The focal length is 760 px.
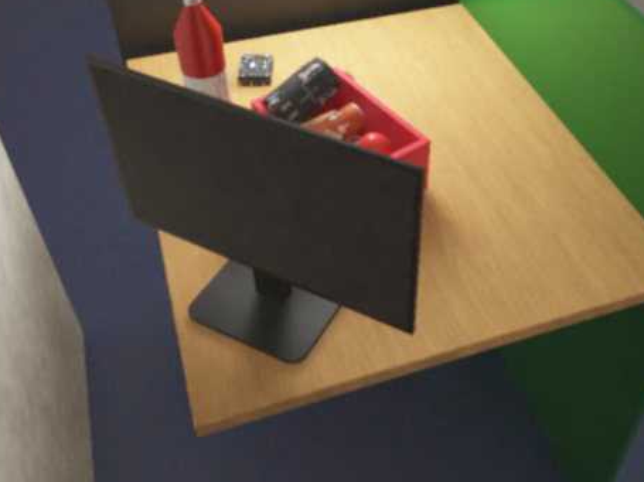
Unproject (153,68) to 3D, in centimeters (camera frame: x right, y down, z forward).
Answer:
(-38.6, -39.7, 175.5)

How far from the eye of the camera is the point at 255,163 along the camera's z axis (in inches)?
40.45

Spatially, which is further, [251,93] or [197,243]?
[251,93]

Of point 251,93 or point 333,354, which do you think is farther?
point 251,93

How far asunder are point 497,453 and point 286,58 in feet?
3.878

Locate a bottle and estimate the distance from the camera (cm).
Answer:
[201, 50], 140.5 cm

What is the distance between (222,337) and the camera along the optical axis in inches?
48.34

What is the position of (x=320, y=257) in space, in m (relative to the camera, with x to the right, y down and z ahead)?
(-0.002, 0.024, 1.096)

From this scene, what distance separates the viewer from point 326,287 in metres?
1.140

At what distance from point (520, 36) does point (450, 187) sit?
457 mm

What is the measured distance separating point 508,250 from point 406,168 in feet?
1.650

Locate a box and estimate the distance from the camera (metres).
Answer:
(255, 71), 1.683 metres

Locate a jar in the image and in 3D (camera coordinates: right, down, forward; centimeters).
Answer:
(303, 92), at (-3.5, -27.6, 140.1)

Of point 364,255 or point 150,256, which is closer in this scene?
point 364,255

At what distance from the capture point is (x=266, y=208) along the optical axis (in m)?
1.083

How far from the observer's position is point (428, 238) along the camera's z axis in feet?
4.432

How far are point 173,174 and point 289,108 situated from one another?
0.330m

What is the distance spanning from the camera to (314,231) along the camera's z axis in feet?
3.479

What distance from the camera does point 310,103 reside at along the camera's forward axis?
1.412 meters

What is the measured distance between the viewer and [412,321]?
1085mm

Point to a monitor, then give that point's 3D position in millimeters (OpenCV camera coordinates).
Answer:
[266,211], at (-78, -43, 1088)
